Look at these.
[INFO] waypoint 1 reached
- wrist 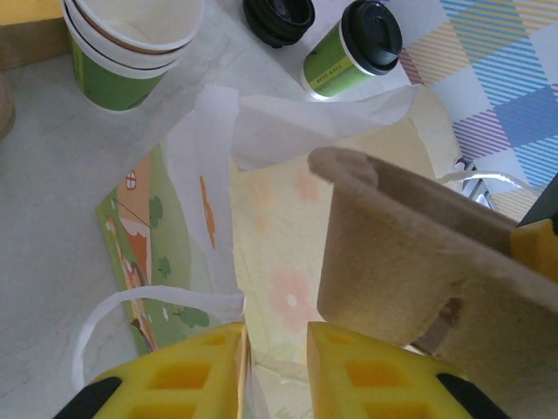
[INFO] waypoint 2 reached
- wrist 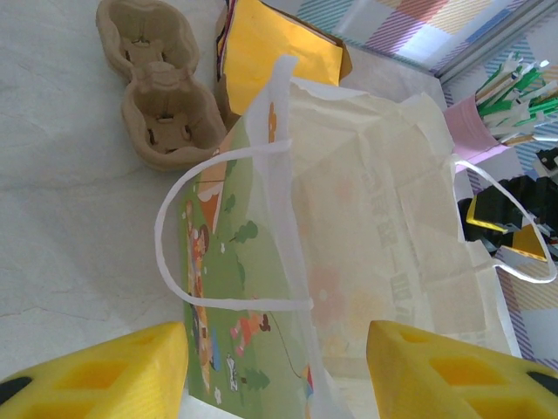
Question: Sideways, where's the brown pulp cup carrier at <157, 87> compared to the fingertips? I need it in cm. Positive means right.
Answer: -12.9

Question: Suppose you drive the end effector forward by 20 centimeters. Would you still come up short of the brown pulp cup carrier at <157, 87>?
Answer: yes

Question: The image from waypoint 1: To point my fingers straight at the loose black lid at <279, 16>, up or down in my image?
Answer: up

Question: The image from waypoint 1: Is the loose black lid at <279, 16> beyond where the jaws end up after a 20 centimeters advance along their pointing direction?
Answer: yes

